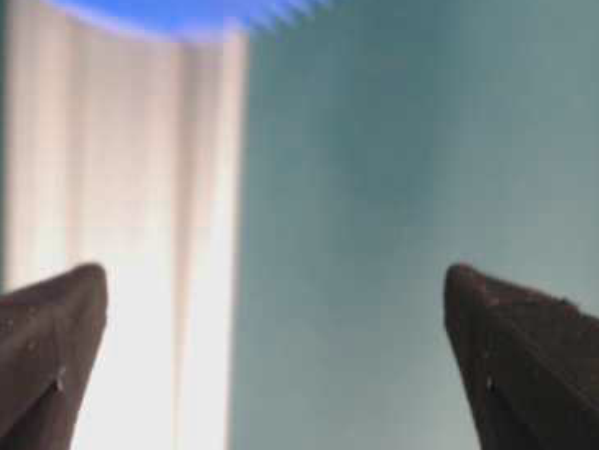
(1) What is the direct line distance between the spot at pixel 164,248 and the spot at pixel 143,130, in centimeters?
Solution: 3.5 centimeters
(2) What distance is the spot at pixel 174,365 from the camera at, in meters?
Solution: 0.311 meters
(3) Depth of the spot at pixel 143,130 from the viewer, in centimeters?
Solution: 29.8 centimeters
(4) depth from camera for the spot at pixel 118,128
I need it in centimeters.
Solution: 29.9 centimeters
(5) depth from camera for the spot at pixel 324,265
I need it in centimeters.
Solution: 31.4 centimeters
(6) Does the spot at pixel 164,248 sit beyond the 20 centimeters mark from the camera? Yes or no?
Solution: yes
